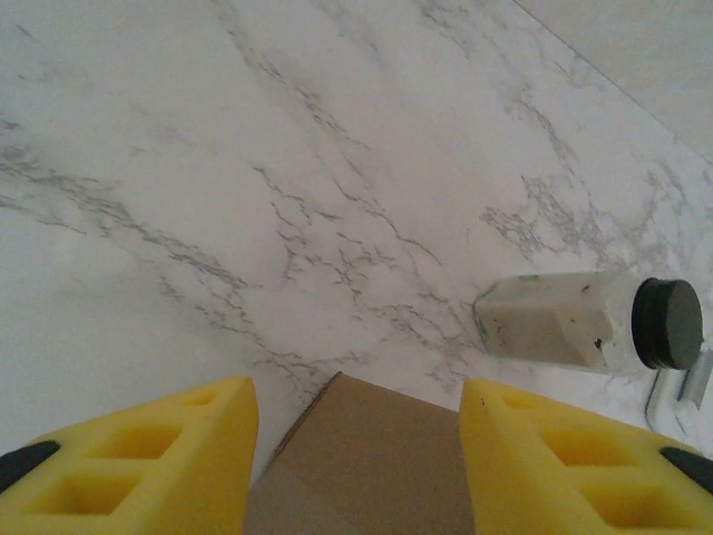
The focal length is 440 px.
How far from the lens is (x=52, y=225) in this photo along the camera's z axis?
6.08 inches

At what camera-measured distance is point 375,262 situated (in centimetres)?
23.4

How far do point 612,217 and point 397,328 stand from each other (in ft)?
0.85

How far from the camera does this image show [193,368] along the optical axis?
17.8cm

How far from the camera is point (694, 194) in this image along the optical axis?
0.49m

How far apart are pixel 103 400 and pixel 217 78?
14.0 centimetres

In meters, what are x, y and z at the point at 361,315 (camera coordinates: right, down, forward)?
(0.003, 0.026, 0.227)

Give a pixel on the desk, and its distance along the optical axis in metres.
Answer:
[279, 167], 0.206 metres

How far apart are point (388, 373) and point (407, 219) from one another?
86 mm

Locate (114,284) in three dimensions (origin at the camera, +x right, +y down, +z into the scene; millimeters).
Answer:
(-91, 7, 164)

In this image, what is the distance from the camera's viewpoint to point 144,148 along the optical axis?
0.567 feet

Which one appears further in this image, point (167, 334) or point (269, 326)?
point (269, 326)

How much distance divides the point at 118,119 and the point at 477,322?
0.22 meters

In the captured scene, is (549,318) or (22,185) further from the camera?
(549,318)

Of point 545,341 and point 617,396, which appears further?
point 617,396

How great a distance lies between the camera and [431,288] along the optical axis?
256 millimetres

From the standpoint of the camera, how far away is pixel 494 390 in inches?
3.26

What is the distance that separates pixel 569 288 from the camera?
231 millimetres
